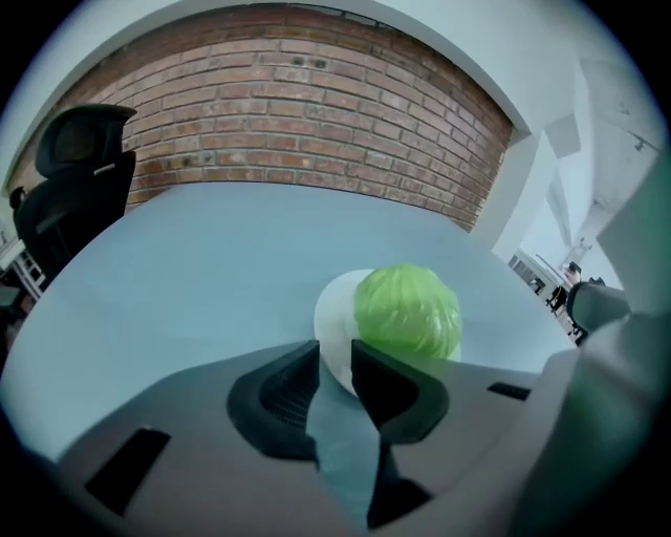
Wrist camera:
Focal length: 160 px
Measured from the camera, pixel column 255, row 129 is 15.0 in away.
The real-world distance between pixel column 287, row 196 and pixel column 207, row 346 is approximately 15.8 in.
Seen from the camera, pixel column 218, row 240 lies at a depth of 8.2 in.
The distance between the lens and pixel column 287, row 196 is 16.0 in.
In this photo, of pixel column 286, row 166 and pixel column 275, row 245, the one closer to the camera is pixel column 275, row 245.
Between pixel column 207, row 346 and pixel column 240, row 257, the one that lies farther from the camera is pixel column 240, row 257.
